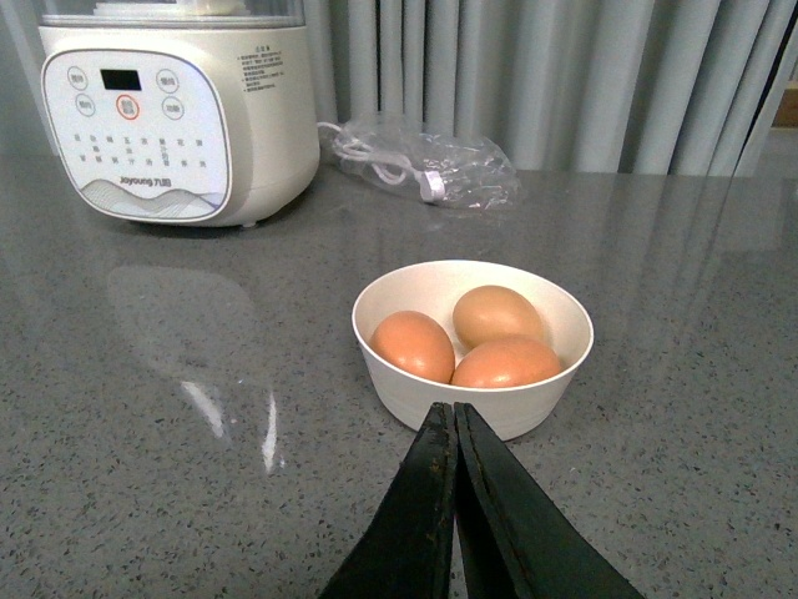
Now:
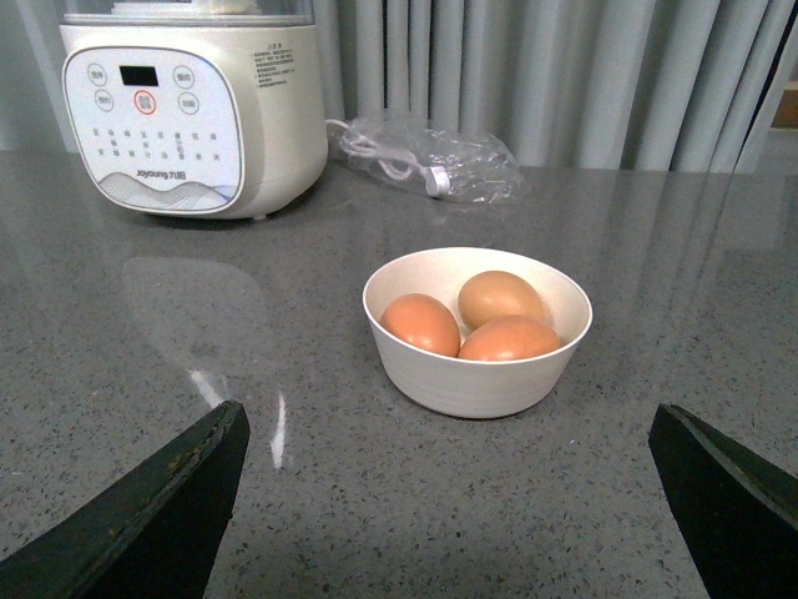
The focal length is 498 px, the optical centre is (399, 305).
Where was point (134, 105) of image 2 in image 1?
[116, 110]
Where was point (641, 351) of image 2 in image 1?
[643, 368]
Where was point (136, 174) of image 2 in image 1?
[120, 181]
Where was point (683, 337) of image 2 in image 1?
[687, 353]
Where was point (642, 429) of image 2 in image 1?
[646, 455]
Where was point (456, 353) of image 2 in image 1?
[450, 377]
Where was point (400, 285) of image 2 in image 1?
[391, 301]
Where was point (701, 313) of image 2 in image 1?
[704, 327]
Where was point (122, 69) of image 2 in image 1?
[104, 72]
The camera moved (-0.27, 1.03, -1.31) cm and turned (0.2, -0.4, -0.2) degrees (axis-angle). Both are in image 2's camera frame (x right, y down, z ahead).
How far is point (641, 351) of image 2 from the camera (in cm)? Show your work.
Same point in image 1: (643, 368)
Lens distortion: small
With the camera's turn undone = (643, 368) rotated by (-0.2, 0.4, 0.2) degrees = (647, 371)
Disparity in y = 371 - 351 = 20 px
Pixels from centre = 371 - 305 = 66 px
Depth = (focal length × move down - pixels from centre × move ahead) / disparity = (498 × 1.03 - 66 × (-1.31)) / 20 = (512.94 - (-86.46)) / 20 = 599.4 / 20 = 30.0 cm
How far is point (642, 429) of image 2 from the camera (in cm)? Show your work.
Same point in image 1: (646, 455)
Lens distortion: small
With the camera's turn undone = (646, 455) rotated by (-0.2, 0.4, 0.2) degrees = (650, 458)
Disparity in y = 458 - 429 = 29 px
Pixels from centre = 458 - 305 = 153 px
Depth = (focal length × move down - pixels from centre × move ahead) / disparity = (498 × 1.03 - 153 × (-1.31)) / 29 = (512.94 - (-200.43)) / 29 = 713.37 / 29 = 24.6 cm
